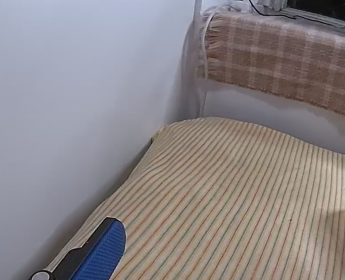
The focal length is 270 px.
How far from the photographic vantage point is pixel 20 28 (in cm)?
21.4

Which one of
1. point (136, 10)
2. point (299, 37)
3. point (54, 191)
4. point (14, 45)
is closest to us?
point (14, 45)

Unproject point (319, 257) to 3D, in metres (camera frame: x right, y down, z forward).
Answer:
(0.155, 0.131, 0.243)

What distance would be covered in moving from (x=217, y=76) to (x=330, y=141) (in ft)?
0.86

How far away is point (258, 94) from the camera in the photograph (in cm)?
50.2

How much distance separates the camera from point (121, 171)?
0.44 m

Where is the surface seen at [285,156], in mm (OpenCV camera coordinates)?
(184, 26, 414)

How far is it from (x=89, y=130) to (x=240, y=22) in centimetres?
32.5

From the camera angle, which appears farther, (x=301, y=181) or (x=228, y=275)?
(x=301, y=181)

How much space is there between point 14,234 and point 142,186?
0.584 ft

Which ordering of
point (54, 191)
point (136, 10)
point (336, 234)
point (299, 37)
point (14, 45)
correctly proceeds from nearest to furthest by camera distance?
point (14, 45), point (336, 234), point (54, 191), point (136, 10), point (299, 37)

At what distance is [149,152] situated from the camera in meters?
0.44

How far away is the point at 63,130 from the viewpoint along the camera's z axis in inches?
12.17

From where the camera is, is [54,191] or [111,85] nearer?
[54,191]

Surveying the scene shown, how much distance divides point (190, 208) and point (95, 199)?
162 millimetres

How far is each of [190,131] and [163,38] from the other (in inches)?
6.65

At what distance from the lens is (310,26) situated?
1.637 ft

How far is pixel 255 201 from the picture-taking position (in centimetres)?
32.4

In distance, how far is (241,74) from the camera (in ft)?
1.64

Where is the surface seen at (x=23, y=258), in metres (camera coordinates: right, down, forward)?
(-0.196, 0.142, 0.279)

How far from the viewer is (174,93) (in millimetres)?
527

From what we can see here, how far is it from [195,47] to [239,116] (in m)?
0.17

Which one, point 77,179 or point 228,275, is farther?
point 77,179
